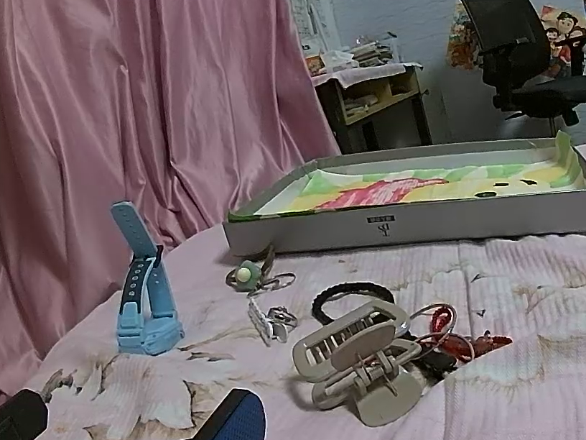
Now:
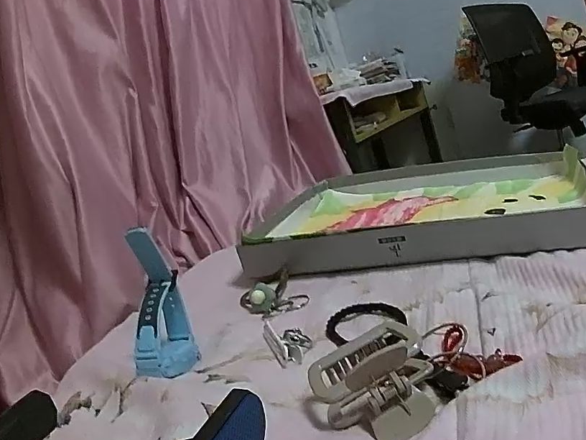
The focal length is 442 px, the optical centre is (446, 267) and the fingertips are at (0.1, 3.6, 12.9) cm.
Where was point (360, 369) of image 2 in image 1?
[346, 347]
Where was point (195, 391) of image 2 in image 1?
[178, 369]
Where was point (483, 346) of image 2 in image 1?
[472, 327]
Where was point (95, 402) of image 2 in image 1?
[77, 380]
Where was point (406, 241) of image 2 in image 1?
[395, 220]
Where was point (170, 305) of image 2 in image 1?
[154, 281]
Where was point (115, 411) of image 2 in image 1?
[96, 389]
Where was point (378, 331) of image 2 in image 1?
[364, 310]
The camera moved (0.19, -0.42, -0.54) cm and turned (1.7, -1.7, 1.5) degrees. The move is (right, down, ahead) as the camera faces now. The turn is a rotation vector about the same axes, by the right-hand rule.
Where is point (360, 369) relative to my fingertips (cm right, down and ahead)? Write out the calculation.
Match in image 1: (346, 347)
Lens distortion: small
Corrected for the turn = (346, 347) rotated by (-1.7, 1.7, -1.5) degrees = (361, 363)
Shift in y = 363 - 369 = -6 px, too small to triangulate
Depth: about 20.7 cm
Right of the camera: about -4.2 cm
Down from the camera: about 4.9 cm
Offset = (right, down, depth) - fingertips = (-4.2, 4.9, 20.7) - (0.1, 3.6, 12.9) = (-4.3, 1.3, 7.8) cm
Between the fingers? no
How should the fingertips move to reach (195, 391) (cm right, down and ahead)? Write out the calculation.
Match in image 1: (178, 369)
Lens distortion: too large to triangulate
Depth: about 21.0 cm
Right of the camera: about -14.0 cm
Down from the camera: about 6.9 cm
Offset = (right, down, depth) - fingertips = (-14.0, 6.9, 21.0) - (0.1, 3.6, 12.9) = (-14.1, 3.3, 8.1) cm
Between the fingers? no
